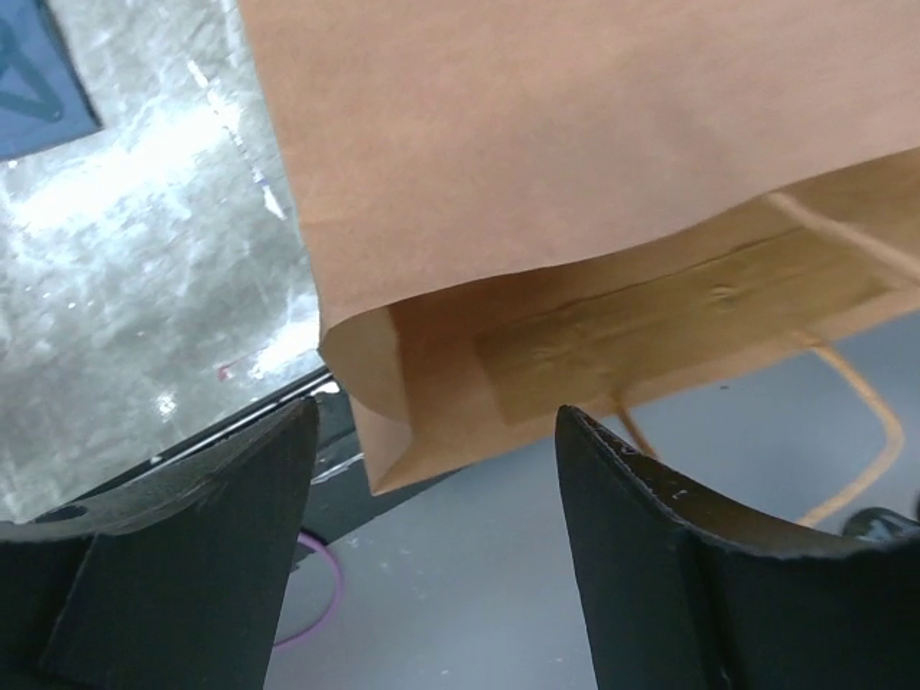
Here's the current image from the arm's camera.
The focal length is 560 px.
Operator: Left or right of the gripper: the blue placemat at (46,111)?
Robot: left
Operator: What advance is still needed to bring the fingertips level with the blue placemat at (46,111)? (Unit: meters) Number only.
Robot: 0.235
